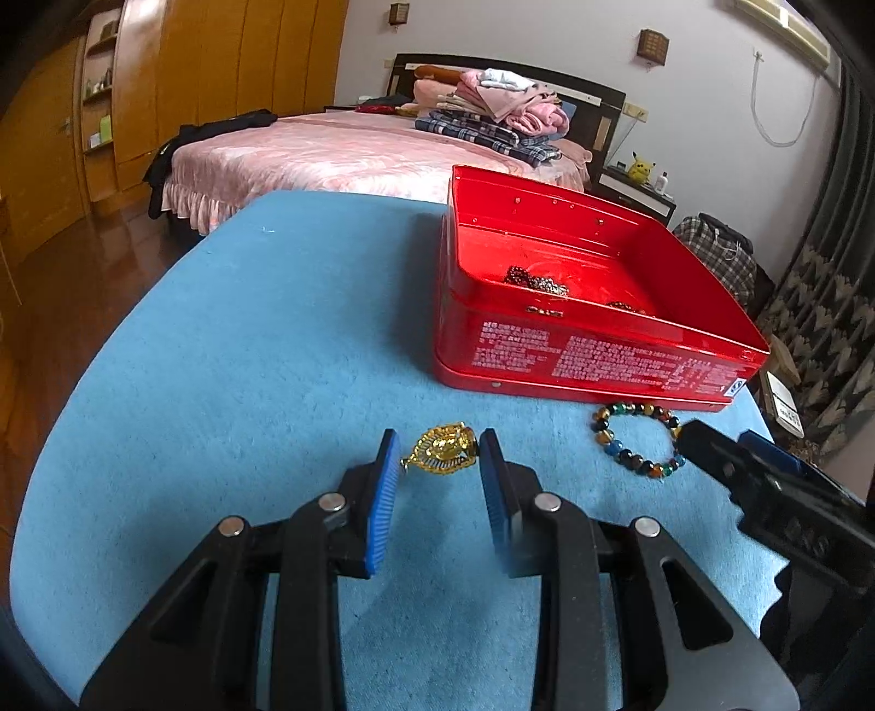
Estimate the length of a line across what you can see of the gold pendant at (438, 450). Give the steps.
Actual size ≈ 1.8 cm
Endpoints: (434, 427), (443, 474)
Size in the image = √((443 - 434)² + (474 - 427)²) = 48 px
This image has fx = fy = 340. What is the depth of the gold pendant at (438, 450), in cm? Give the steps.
Depth = focal length · actual size / size in the image = 340 · 1.8 / 48 = 12.8 cm
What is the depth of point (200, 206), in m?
0.846
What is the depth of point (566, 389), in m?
0.176
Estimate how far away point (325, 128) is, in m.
1.068
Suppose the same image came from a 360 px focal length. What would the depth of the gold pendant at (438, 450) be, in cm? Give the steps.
Depth = focal length · actual size / size in the image = 360 · 1.8 / 48 = 13.5 cm
